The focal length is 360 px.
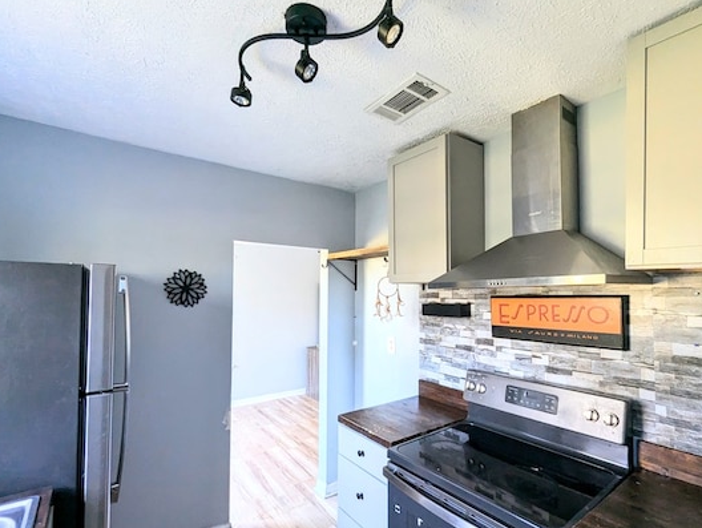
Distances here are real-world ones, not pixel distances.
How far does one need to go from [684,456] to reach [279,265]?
5.10 meters

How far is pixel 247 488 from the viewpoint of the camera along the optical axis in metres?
3.00

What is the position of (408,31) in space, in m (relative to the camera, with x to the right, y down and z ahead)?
(0.20, -0.76, 1.22)

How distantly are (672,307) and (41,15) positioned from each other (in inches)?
94.3

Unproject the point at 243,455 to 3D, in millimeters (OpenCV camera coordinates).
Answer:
(-1067, 1950, 3621)

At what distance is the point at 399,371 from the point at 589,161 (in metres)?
1.75

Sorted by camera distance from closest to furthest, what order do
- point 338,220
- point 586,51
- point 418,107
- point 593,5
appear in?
point 593,5, point 586,51, point 418,107, point 338,220

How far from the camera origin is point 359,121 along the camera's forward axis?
74.2 inches

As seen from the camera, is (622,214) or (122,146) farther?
(122,146)

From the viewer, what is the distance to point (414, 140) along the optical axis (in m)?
2.09

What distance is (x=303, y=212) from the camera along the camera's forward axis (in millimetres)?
2881

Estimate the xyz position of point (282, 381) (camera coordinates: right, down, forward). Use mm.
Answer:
(-1039, 1838, 5581)

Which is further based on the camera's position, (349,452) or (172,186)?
(172,186)

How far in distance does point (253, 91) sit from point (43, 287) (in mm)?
1165

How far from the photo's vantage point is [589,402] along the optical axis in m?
1.44

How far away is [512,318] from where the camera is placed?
182 cm

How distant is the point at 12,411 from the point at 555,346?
7.55 feet

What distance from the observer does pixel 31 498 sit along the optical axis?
4.63 ft

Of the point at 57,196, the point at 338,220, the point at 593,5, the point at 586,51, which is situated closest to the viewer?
the point at 593,5

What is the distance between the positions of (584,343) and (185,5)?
6.35 ft

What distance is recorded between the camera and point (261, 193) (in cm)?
269

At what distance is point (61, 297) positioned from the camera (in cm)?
156

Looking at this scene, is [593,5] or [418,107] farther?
[418,107]
